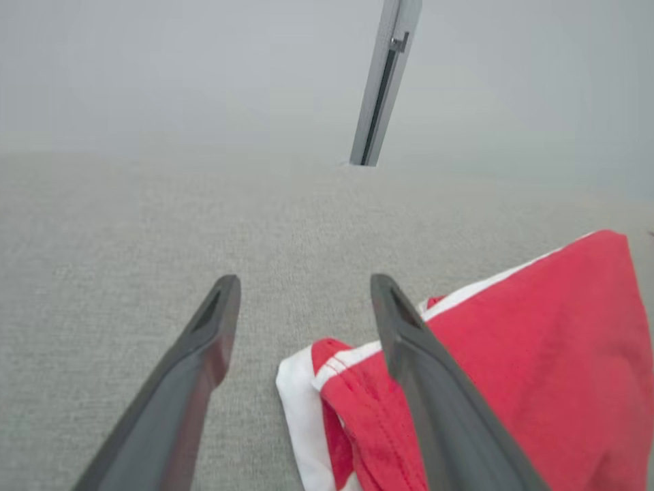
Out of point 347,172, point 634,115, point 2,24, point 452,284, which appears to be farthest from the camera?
point 634,115

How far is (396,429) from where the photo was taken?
135 millimetres

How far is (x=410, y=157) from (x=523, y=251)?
1.700 ft

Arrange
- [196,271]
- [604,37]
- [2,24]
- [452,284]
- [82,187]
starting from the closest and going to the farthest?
[196,271], [452,284], [82,187], [2,24], [604,37]

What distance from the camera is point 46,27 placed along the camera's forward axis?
0.552m

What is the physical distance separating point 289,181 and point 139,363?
0.249 m

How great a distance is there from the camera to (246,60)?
2.086 feet

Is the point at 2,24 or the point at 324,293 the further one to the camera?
the point at 2,24

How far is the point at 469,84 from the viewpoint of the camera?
2.323ft

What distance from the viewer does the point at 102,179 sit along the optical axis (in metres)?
0.324

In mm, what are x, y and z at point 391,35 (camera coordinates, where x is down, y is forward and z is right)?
(-401, 649, 123)

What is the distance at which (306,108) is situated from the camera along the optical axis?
708 millimetres

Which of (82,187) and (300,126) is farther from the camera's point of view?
(300,126)

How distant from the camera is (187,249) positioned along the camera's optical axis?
0.250 m

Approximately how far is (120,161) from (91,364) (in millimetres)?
266

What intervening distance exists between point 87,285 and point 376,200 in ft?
0.886

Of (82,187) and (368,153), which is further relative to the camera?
(368,153)

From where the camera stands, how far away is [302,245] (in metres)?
0.274

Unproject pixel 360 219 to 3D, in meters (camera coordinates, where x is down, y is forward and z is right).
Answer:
(-0.025, 0.322, 0.032)

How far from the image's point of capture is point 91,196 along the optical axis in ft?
0.962

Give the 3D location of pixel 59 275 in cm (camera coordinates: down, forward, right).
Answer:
(2.0, 21.3, -18.1)

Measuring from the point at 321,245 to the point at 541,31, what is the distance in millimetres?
707

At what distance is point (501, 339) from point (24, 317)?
10.69 inches
